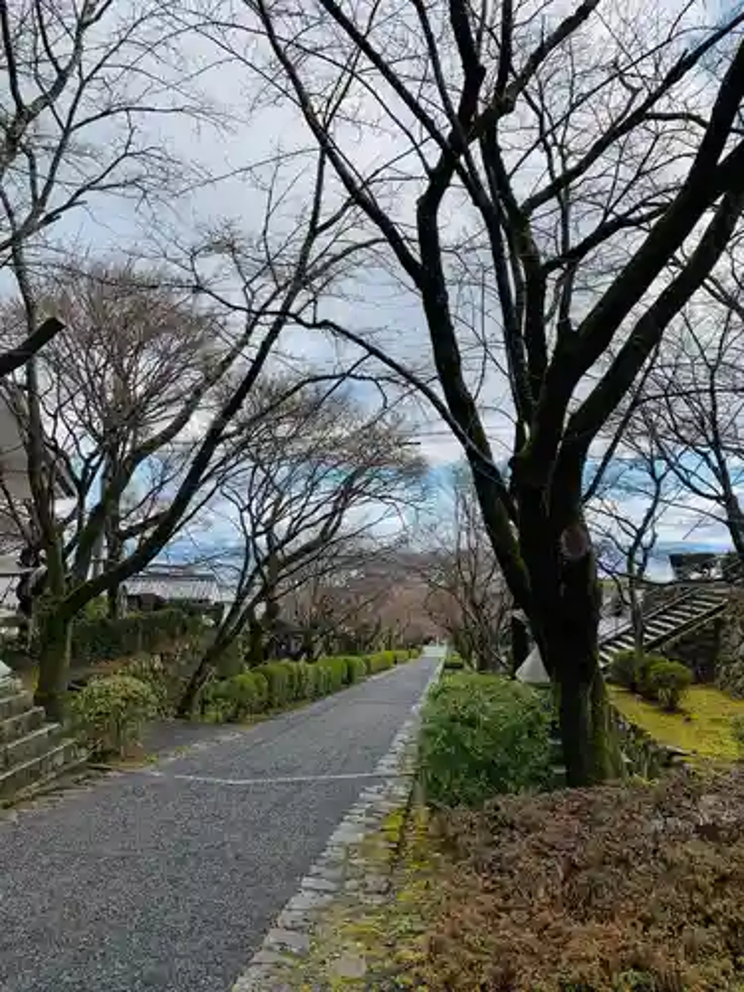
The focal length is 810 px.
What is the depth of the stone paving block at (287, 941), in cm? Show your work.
Endpoints: (265, 940), (309, 941)
Physical span: about 20.2 cm
Apparent span = sqrt((309 - 265)^2 + (941 - 940)^2) = 44 px
Distance from the camera = focal length * physical span / apparent span = 810 * 20.2 / 44 = 371.9 cm
